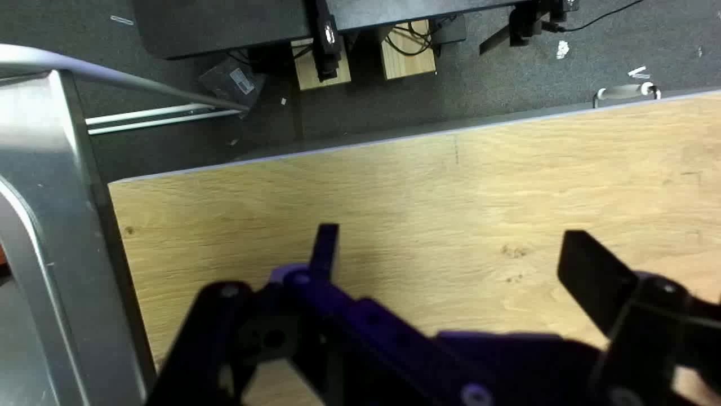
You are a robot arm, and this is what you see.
Input: What's the camera depth reading for point <0, 76>?
1. 486 mm
2. 192 mm
3. 306 mm
Output: 3. 306 mm
Input: Is point <256, 342> or is point <235, 120> the farther one from the camera?
1. point <235, 120>
2. point <256, 342>
Output: 1. point <235, 120>
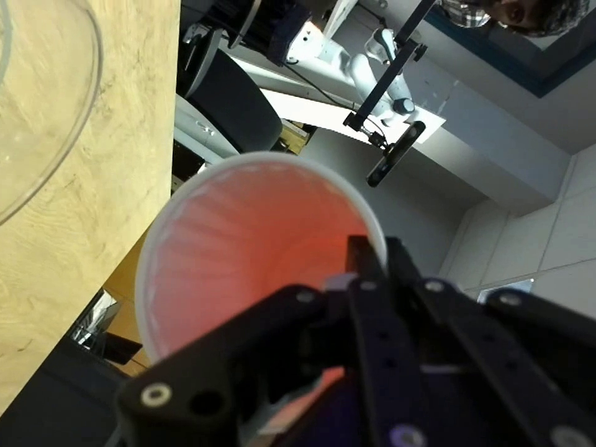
Input: What's the camera depth reading for point <441, 258>?
1. 4976 mm
2. 2753 mm
Output: 1. 4976 mm
Input: Is point <406, 220> or is point <477, 68> the farther one from the camera?
1. point <477, 68>
2. point <406, 220>
Output: 2. point <406, 220>
